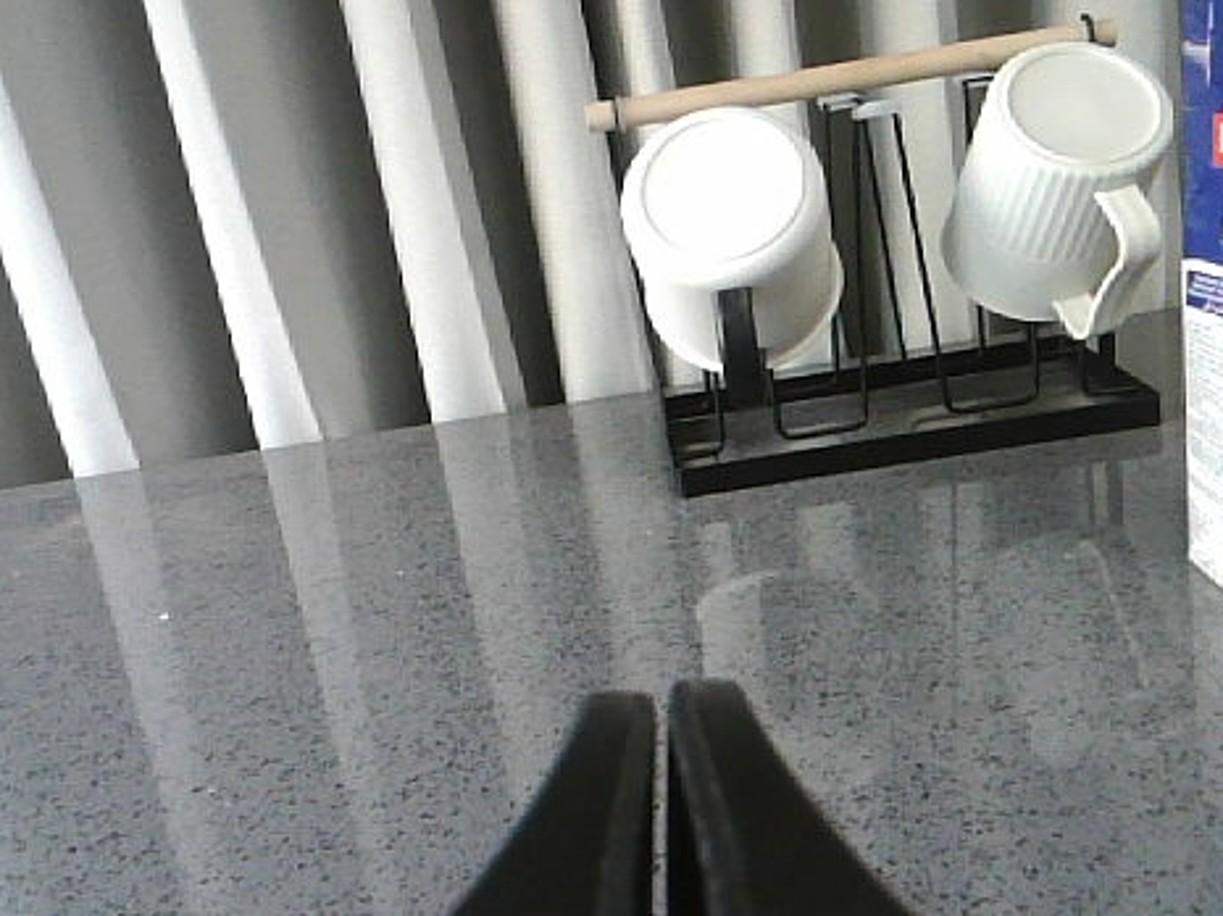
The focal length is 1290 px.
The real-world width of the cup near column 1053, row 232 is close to 8.0 centimetres.
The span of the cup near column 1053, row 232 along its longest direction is 11.7 centimetres.
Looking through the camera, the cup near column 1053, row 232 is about 53.7 centimetres away.
